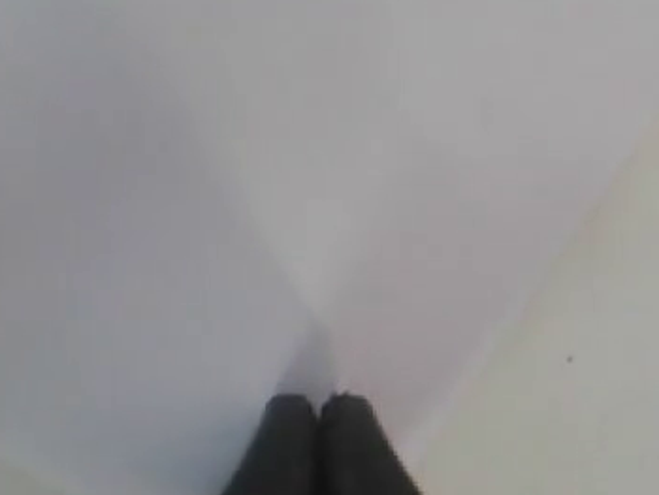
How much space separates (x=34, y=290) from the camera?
0.10 metres

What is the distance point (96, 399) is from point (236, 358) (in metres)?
0.02

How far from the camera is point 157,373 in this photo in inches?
4.35

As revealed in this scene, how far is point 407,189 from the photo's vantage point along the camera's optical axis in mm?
123

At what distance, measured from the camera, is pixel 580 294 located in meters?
0.14

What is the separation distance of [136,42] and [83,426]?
1.75 inches

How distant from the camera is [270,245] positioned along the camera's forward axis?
0.375 ft

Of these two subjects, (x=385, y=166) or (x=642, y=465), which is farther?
(x=642, y=465)

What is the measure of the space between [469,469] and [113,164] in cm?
7.4

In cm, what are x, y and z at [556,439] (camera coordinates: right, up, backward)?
(3.6, -3.1, -15.0)

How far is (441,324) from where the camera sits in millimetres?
131

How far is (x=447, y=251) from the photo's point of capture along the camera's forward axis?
0.13 metres

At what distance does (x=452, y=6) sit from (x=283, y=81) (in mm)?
26

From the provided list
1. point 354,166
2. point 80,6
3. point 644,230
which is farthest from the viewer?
point 644,230

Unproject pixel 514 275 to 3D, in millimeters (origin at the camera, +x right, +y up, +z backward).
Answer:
(27, -4, -136)

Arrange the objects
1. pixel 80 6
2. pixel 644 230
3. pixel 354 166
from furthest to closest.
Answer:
1. pixel 644 230
2. pixel 354 166
3. pixel 80 6

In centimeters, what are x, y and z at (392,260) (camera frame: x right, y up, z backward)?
(0.8, -0.2, -12.4)

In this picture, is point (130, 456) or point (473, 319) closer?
point (130, 456)

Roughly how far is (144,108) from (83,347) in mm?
28

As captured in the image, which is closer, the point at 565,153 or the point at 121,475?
the point at 121,475

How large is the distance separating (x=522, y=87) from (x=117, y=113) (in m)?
0.06

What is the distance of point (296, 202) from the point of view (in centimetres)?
11.5

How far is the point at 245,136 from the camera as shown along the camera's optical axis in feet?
0.36
